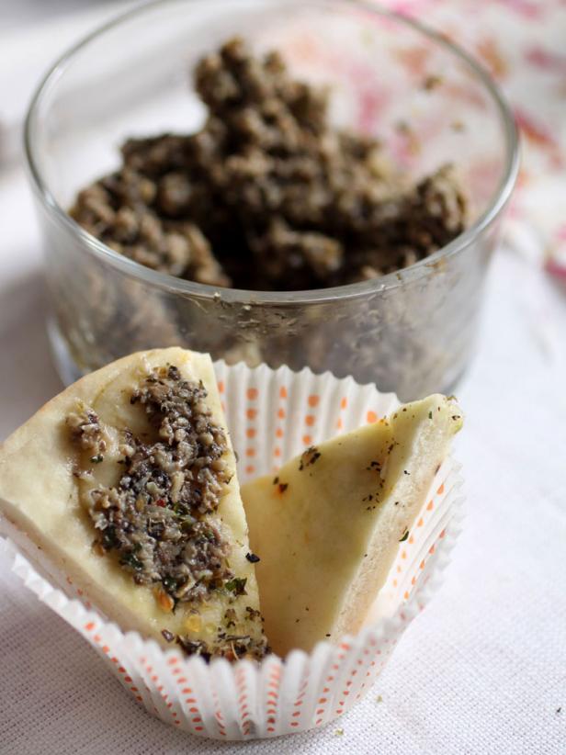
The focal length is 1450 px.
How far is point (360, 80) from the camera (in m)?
0.352
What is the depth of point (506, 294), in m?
0.326
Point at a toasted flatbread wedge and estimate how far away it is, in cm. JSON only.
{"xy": [341, 522], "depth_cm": 23.0}
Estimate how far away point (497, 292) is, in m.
0.326
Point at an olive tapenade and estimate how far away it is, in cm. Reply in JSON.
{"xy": [266, 190], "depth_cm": 29.6}
